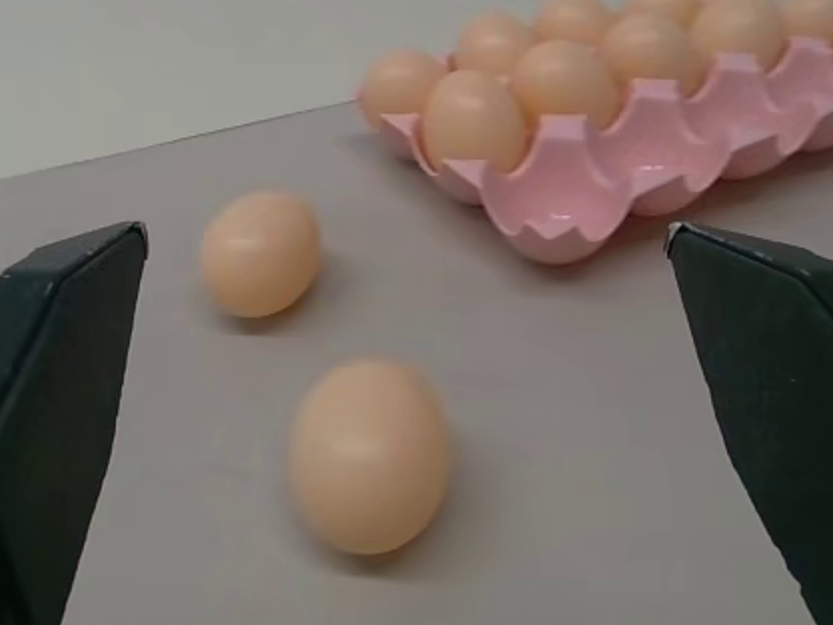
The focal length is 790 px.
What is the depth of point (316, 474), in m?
0.18
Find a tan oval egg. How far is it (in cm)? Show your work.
Pixel: (368, 452)
Endpoints: (369, 360), (369, 554)
Span in pixels = 554 - 360 = 194 px
Actual span: about 4.5 cm
Depth = focal length * actual span / span in pixels = 790 * 4.5 / 194 = 18.3 cm
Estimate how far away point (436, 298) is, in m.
0.26
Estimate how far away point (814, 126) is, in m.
0.28
